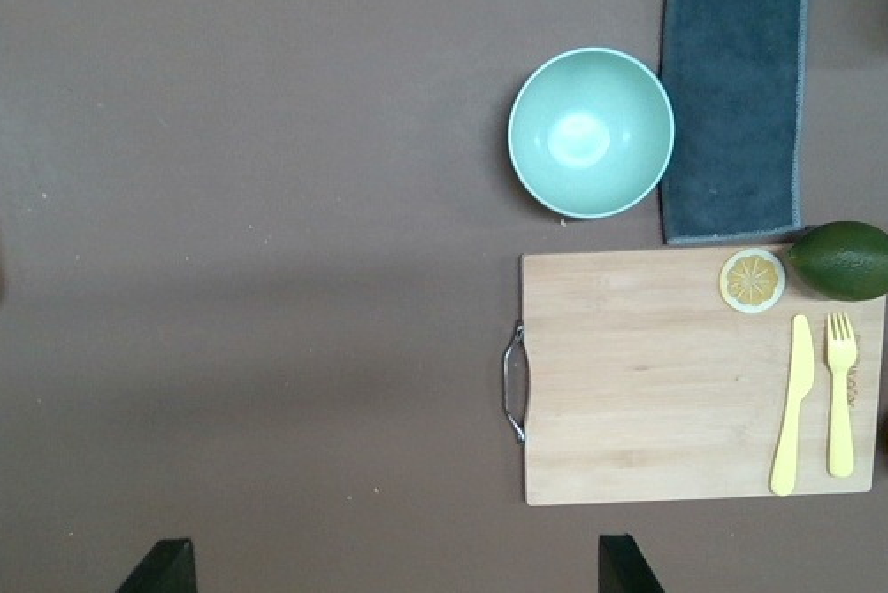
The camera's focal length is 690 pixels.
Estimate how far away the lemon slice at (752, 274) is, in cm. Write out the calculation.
Real size ~ 5.7 cm
Opposite edges: (752, 248), (752, 312)
Apparent size = 312 - 248 = 64 px
Depth = focal length * real size / apparent size = 690 * 5.7 / 64 = 61.5 cm
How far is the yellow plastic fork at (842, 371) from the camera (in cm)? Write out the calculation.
Real size ~ 15.5 cm
Opposite edges: (842, 314), (842, 477)
Apparent size = 477 - 314 = 163 px
Depth = focal length * real size / apparent size = 690 * 15.5 / 163 = 65.6 cm
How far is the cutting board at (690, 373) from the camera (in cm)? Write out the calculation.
Real size ~ 32.3 cm
Opposite edges: (530, 379), (880, 366)
Apparent size = sqrt((880 - 530)**2 + (379 - 366)**2) = 350 px
Depth = focal length * real size / apparent size = 690 * 32.3 / 350 = 63.7 cm
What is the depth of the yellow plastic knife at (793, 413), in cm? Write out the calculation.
Real size ~ 16.7 cm
Opposite edges: (782, 495), (807, 320)
Apparent size = sqrt((807 - 782)**2 + (495 - 320)**2) = 177 px
Depth = focal length * real size / apparent size = 690 * 16.7 / 177 = 65.1 cm
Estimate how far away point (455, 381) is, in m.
0.633
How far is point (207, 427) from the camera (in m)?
0.639
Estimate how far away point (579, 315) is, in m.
0.614
